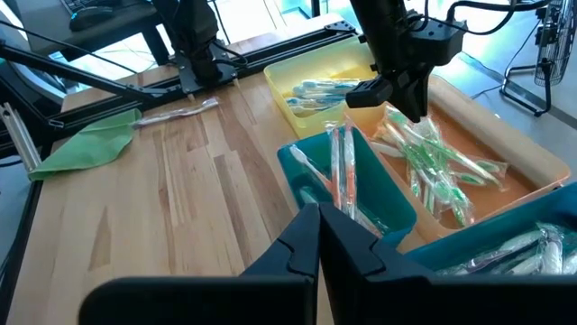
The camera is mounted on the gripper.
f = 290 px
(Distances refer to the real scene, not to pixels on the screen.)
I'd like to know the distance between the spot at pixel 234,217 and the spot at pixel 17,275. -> 325 mm
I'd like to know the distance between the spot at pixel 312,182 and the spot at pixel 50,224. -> 436 mm
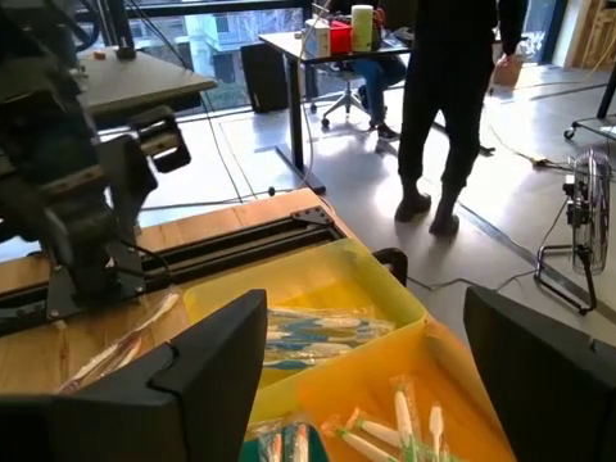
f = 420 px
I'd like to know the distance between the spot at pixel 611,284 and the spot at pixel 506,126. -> 1926 mm
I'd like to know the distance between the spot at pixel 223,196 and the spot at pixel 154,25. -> 1794 mm
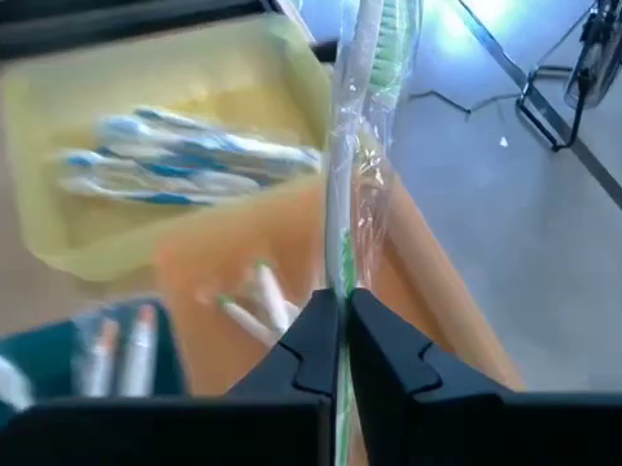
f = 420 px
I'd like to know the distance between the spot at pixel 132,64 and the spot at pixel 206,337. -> 256 mm
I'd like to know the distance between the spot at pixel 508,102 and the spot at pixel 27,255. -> 1818 mm
